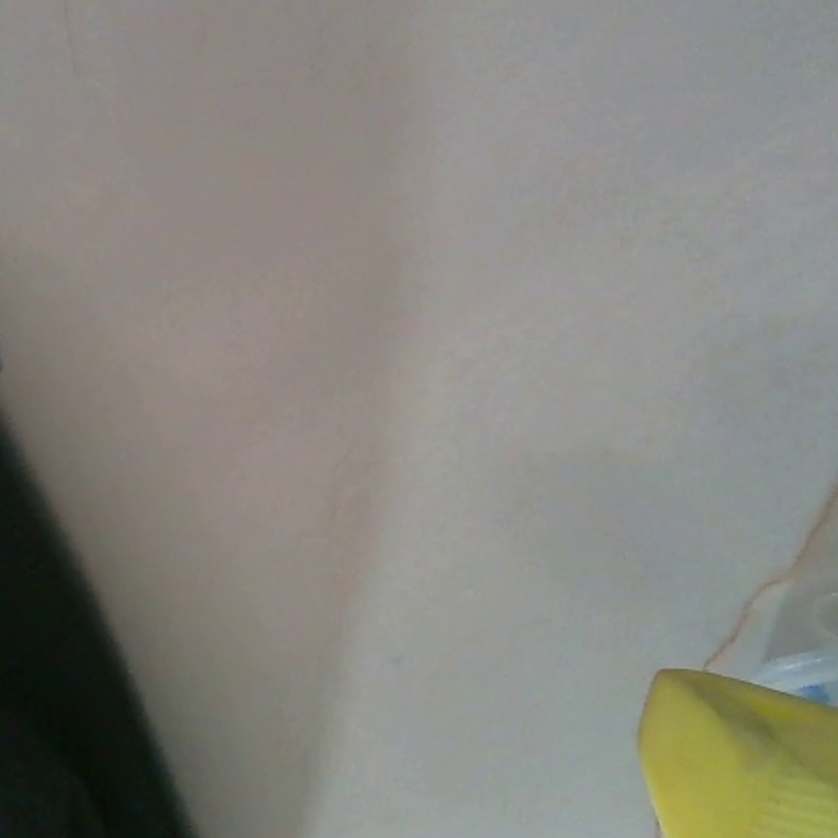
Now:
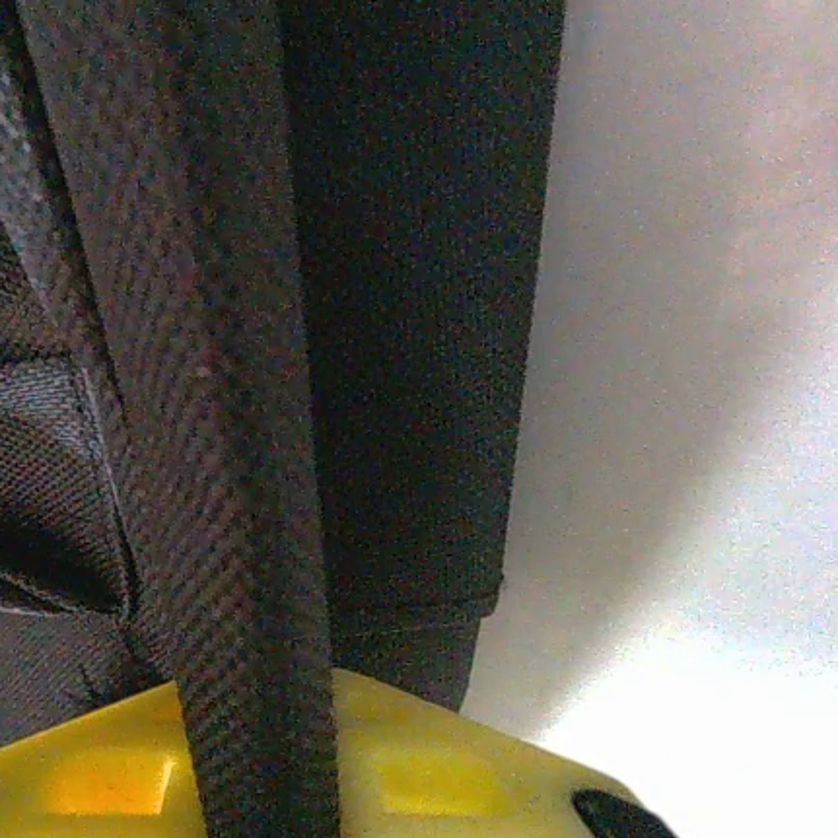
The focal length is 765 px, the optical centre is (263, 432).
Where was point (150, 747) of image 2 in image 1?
moved
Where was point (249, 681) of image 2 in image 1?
moved
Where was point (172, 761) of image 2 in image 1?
moved
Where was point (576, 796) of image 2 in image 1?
on the gripper
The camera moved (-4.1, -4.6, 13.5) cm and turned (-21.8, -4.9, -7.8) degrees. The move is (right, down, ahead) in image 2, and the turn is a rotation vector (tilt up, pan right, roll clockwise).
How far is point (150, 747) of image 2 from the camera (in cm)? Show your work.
Same point in image 1: it moved, so can't triangulate
Estimated depth ≈ 7.1 cm
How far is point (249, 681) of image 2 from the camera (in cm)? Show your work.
Same point in image 1: it moved, so can't triangulate
Estimated depth ≈ 6.1 cm
